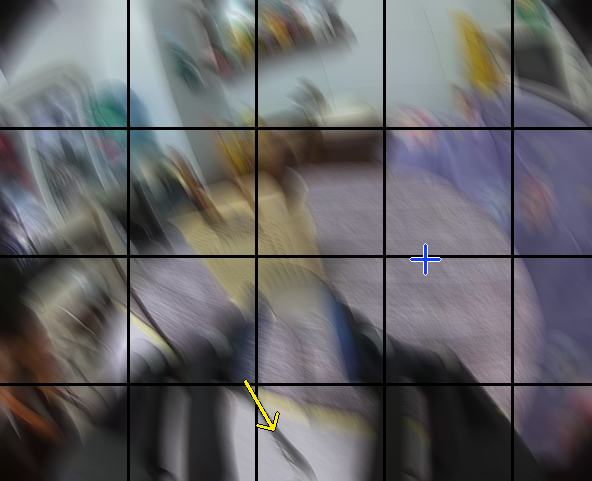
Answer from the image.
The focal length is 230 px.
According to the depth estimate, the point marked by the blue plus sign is 29.0 centimeters from the camera.
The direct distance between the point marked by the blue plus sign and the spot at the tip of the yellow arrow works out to 29.0 centimeters.
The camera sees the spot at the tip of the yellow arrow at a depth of 16.7 centimeters.
